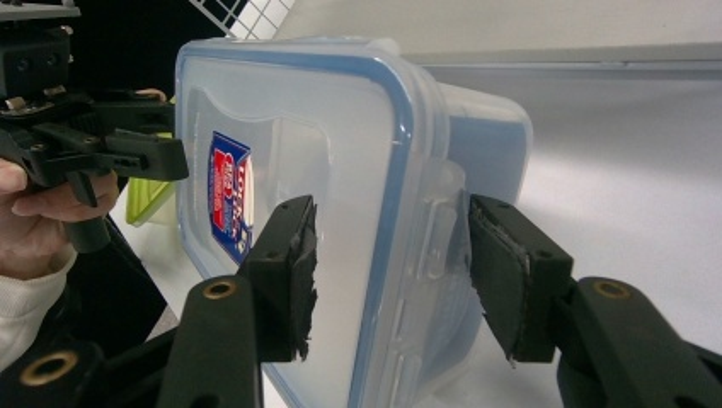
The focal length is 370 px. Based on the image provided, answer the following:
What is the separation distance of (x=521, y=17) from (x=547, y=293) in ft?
0.602

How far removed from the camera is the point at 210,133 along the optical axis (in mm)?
198

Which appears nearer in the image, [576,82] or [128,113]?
[576,82]

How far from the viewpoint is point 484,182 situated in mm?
99

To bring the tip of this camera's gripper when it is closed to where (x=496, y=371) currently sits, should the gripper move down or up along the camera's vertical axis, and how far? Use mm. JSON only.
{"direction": "down", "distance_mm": 62}

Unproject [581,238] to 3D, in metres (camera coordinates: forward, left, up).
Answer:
(0.153, -0.092, -0.015)

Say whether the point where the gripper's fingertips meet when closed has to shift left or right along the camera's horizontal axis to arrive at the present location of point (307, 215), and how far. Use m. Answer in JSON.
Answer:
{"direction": "left", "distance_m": 0.022}

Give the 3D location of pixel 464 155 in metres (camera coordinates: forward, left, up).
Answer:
(0.092, -0.026, 0.012)

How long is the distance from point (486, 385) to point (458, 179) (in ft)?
0.346

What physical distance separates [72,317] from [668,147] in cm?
56.1

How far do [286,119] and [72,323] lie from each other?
1.499ft

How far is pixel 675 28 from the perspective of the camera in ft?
0.491

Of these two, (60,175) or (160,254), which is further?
(160,254)

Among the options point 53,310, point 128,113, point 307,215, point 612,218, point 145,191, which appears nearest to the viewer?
point 307,215

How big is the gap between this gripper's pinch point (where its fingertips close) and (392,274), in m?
0.028

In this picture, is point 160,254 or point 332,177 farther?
point 160,254

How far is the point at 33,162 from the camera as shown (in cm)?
18.2

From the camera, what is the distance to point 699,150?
0.141 m

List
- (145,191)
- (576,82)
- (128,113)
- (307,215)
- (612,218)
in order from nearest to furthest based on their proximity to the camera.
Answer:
(307,215), (612,218), (576,82), (128,113), (145,191)

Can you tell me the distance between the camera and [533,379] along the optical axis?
14.2cm

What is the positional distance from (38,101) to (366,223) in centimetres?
25.1

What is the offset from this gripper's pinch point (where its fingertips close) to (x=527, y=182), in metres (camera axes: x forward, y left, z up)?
(0.065, -0.071, 0.017)

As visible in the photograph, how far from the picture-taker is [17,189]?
203 mm

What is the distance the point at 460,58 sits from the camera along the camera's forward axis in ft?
0.728

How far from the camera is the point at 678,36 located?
0.148m

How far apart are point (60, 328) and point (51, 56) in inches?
13.18

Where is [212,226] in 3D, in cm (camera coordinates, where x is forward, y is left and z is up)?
(20.1, 8.1, -1.3)
